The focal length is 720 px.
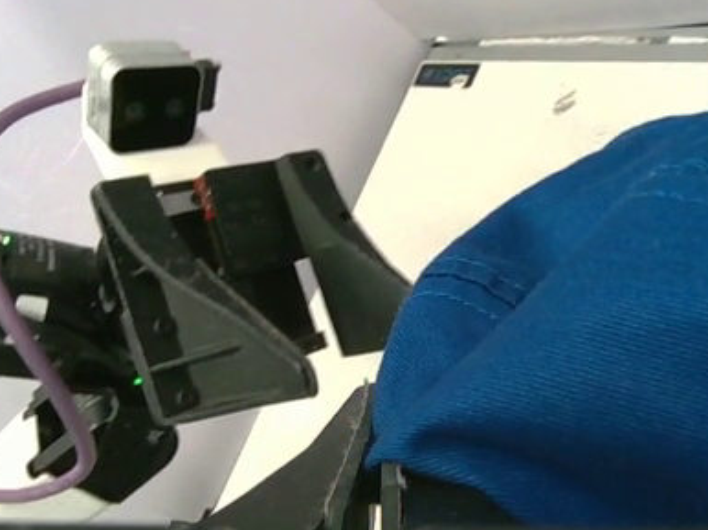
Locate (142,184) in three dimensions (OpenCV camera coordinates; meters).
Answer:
(-0.086, -0.032, 0.304)

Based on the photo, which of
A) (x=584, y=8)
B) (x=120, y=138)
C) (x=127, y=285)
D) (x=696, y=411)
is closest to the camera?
(x=696, y=411)

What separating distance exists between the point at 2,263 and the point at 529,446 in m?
0.317

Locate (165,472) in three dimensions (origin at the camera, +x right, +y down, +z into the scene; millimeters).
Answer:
(-247, 274, 950)

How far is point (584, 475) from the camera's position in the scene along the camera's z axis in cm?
8.9

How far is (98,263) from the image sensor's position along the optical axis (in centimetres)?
36.9

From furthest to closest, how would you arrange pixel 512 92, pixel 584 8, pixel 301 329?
pixel 512 92 > pixel 584 8 > pixel 301 329

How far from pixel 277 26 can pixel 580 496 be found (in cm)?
88.1

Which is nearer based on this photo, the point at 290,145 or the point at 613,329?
the point at 613,329

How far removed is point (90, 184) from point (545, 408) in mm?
789

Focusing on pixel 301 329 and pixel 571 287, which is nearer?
pixel 571 287

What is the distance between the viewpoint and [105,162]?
1.093 ft

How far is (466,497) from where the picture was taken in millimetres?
86

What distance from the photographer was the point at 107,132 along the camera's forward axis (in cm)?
32.4

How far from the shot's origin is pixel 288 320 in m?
0.356

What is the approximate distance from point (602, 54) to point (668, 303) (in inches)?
30.10

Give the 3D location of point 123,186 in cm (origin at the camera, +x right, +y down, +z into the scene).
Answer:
(-9.2, -3.1, 30.0)

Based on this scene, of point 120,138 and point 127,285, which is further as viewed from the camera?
point 120,138

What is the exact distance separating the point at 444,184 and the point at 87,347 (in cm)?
56.3

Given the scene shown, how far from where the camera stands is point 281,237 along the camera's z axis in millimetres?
349

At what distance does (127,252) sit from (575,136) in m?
0.565

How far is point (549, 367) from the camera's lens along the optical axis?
0.305 feet

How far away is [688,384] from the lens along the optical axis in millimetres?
87
